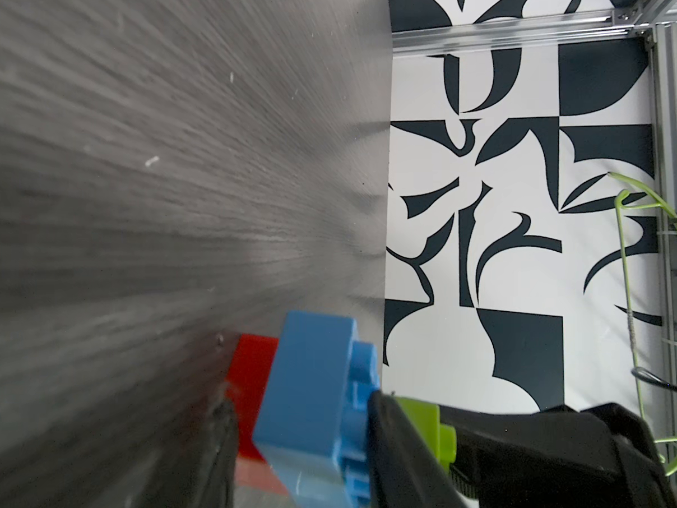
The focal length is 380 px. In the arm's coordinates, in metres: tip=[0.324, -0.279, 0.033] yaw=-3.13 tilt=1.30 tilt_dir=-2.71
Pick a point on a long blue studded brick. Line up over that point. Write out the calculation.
Long blue studded brick: at (323, 375)
Where the gripper would land: (253, 411)
Gap right in the picture ≈ -0.006 m (as if seen from straight overhead; perspective puts the point's pixel right of the landing spot)
Gap up in the picture ≈ 0.015 m
Picture right, in the arm's axes = (cos(yaw), sin(yaw)) = (cos(-3.13), sin(-3.13)) = (-1.000, -0.012)
Picture up, in the arm's axes = (-sin(yaw), cos(yaw)) = (0.012, -1.000)
Move = gap right × picture right + gap up × picture up = -0.006 × (-1.000, -0.012) + 0.015 × (0.012, -1.000) = (0.006, -0.015) m
New position = tip + move = (0.324, -0.279) + (0.006, -0.015) = (0.330, -0.294) m
Distance to move = √(0.006² + (-0.015)²) = 0.016 m
Lined up before moving (within 0.02 m)? 0.016 < 0.02, so yes
